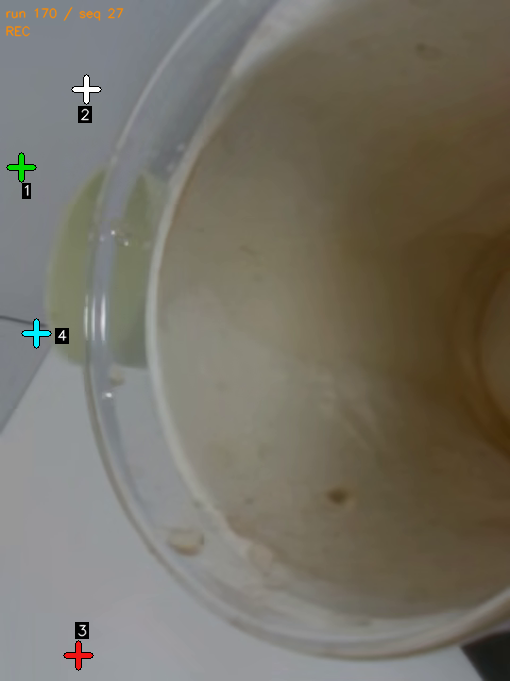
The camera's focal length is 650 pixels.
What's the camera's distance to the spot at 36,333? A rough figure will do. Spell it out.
Nineteen inches.
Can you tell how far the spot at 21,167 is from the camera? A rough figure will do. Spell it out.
Seventeen inches.
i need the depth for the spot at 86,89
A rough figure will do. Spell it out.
Seventeen inches.
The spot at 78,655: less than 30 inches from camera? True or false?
True.
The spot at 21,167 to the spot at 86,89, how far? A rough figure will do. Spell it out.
Three inches.
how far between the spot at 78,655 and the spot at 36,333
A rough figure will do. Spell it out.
Nine inches.
